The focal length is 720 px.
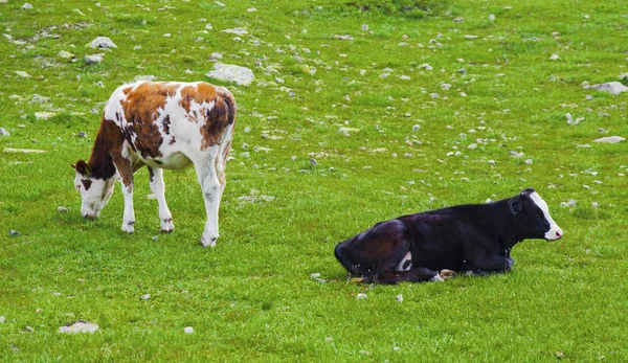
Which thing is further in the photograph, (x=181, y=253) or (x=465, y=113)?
(x=465, y=113)

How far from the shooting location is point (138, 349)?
8289 millimetres

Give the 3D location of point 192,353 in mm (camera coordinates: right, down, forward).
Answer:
(-1398, 1968, 8281)

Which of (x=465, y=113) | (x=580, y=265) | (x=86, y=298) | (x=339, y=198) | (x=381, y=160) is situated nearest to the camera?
(x=86, y=298)

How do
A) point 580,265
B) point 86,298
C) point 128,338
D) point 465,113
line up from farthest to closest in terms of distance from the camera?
point 465,113
point 580,265
point 86,298
point 128,338

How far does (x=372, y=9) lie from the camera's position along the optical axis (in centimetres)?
3553

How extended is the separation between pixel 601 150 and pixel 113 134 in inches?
543

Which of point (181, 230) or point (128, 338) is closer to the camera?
point (128, 338)

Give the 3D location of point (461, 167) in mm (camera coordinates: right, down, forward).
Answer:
(3993, -369, 19609)

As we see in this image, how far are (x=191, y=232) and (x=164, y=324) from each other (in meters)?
4.67

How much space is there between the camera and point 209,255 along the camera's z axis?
41.4 ft

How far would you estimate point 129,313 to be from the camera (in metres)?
9.73

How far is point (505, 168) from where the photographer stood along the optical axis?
1950cm

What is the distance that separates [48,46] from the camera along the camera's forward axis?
87.4 feet

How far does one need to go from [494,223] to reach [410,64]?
17887mm

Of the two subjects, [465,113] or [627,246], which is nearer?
[627,246]

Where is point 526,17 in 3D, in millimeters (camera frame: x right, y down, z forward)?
(10147, -7828, 34406)

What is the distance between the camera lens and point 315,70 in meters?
27.2

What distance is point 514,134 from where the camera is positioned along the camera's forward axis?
73.3 feet

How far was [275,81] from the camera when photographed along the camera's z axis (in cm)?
2581

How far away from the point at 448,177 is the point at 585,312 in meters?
9.32

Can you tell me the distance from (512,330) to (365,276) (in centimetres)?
295

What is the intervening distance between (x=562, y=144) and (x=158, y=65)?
45.6 feet
